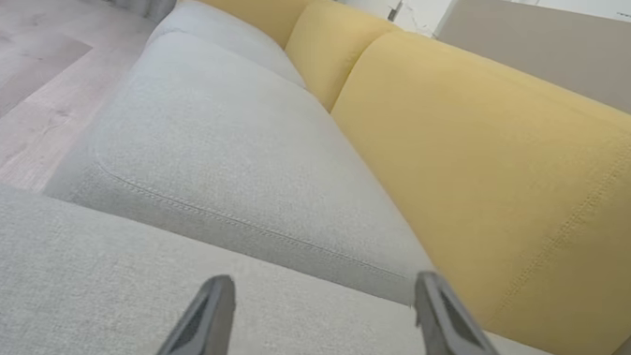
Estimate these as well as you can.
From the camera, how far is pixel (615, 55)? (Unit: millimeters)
1058 millimeters
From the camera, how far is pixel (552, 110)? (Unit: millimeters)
751 millimeters
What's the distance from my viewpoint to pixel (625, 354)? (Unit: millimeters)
744 millimeters
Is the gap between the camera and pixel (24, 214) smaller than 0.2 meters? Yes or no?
No
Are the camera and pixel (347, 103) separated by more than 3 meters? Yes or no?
No
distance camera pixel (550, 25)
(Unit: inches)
51.1 inches
